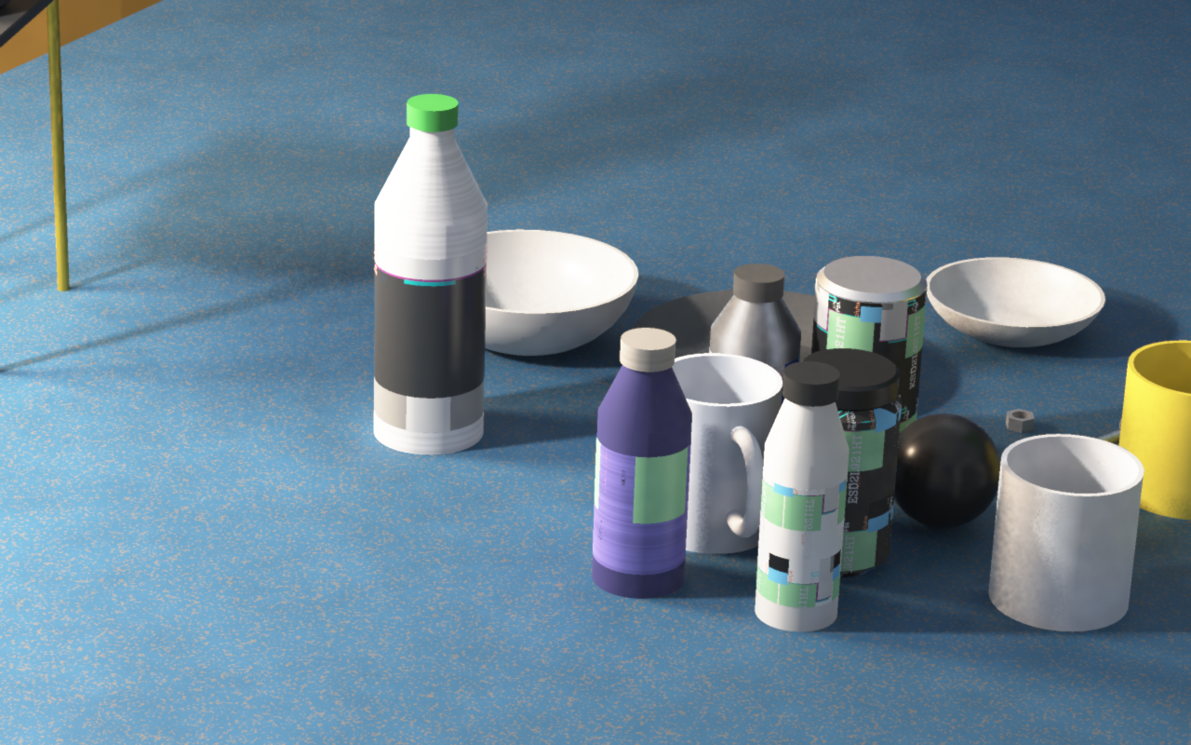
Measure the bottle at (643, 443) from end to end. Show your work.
True span ≈ 15.2 cm
Edge pixels: (637, 598), (648, 328)
Span in pixels = √((648 − 637)² + (598 − 328)²) = 270 px
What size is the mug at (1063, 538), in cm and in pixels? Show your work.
True span ≈ 11.3 cm
Edge pixels: (1054, 629), (1075, 435)
Span in pixels = √((1075 − 1054)² + (629 − 435)²) = 195 px
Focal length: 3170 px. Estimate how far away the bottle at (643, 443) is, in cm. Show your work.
Depth = focal length × true span ÷ span in pixels = 3170 × 15.2 ÷ 270 = 178.5 cm
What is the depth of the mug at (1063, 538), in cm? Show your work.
Depth = focal length × true span ÷ span in pixels = 3170 × 11.3 ÷ 195 = 183.7 cm
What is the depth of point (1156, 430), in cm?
186.2
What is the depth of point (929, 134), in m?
2.472
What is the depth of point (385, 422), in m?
1.924
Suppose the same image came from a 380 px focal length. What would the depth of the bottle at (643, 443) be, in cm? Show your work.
Depth = focal length × true span ÷ span in pixels = 380 × 15.2 ÷ 270 = 21.4 cm
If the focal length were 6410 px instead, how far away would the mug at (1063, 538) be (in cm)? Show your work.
Depth = focal length × true span ÷ span in pixels = 6410 × 11.3 ÷ 195 = 371.5 cm
